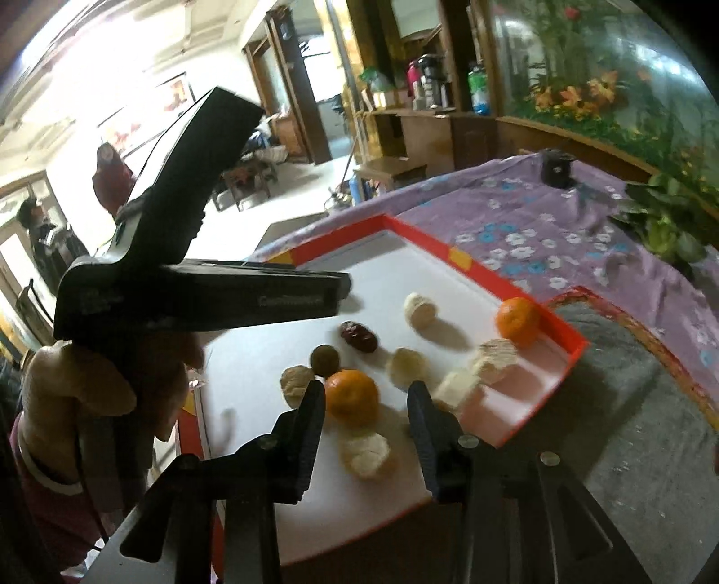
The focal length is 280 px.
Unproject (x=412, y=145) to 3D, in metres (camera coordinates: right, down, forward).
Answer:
(0.312, -1.088, 1.462)

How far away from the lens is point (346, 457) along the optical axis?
5.31 inches

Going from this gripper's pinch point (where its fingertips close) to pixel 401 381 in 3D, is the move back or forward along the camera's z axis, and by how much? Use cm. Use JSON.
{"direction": "forward", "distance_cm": 4.0}

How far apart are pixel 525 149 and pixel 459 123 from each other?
37.1 cm

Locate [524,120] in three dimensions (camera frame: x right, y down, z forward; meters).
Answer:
(0.789, -0.974, 0.913)

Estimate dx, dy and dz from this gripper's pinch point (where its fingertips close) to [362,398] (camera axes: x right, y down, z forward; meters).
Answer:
(-0.001, 0.007, 0.021)

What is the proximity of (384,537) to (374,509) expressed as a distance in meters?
0.020

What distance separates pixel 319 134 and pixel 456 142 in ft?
8.785

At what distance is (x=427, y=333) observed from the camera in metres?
0.206

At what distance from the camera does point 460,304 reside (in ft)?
0.728

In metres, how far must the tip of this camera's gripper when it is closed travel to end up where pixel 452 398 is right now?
0.049

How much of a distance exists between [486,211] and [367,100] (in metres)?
1.846

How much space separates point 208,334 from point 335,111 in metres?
4.544

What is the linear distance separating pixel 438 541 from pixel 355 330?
149mm

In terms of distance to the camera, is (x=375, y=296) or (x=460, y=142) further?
(x=460, y=142)

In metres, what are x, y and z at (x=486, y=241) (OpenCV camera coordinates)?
(0.142, -0.090, 0.287)

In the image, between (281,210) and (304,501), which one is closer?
(304,501)

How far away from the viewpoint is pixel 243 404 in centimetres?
18.9

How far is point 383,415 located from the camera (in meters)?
0.166

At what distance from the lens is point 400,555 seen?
111mm

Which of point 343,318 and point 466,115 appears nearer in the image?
point 343,318

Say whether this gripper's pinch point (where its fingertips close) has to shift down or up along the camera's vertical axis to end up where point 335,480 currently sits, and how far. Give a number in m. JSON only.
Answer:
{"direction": "down", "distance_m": 0.057}

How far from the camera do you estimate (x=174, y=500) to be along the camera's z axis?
0.047 m

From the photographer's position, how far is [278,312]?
0.102m

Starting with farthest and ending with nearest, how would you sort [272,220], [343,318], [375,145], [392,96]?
1. [272,220]
2. [375,145]
3. [392,96]
4. [343,318]

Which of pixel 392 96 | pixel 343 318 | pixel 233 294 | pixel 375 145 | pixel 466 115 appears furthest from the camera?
pixel 375 145

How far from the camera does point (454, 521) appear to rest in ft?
0.388
